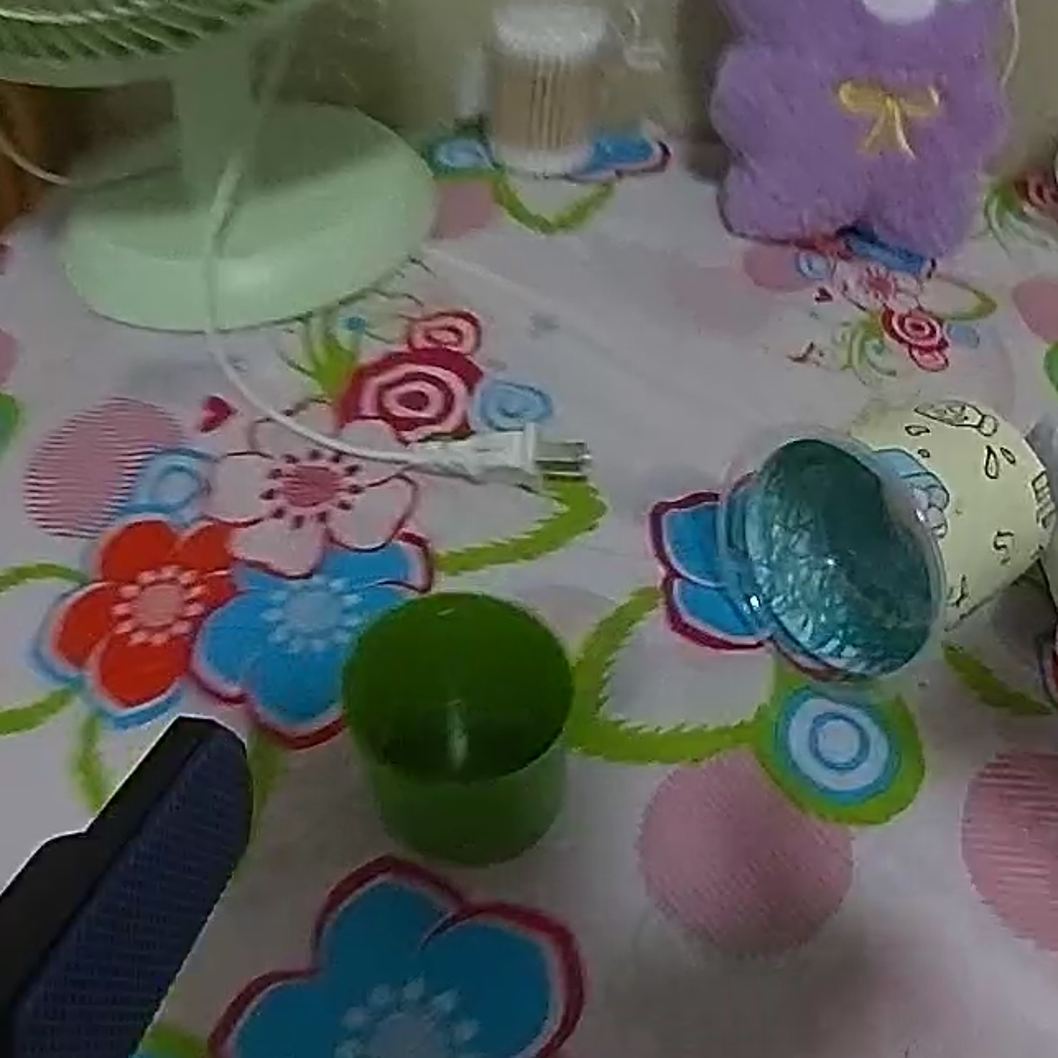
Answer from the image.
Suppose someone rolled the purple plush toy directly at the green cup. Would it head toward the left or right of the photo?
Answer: Left
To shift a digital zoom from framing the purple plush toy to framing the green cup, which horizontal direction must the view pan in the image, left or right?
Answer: Left
